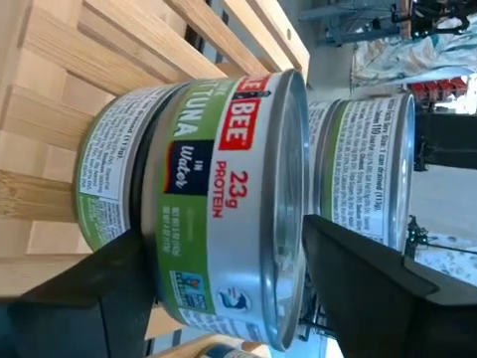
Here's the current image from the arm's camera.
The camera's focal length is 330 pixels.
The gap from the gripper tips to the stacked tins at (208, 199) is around 3 cm.
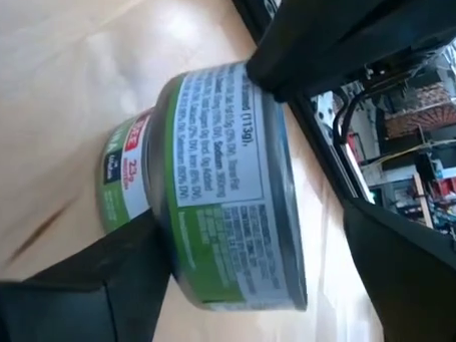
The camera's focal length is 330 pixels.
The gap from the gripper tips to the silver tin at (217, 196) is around 3 cm.
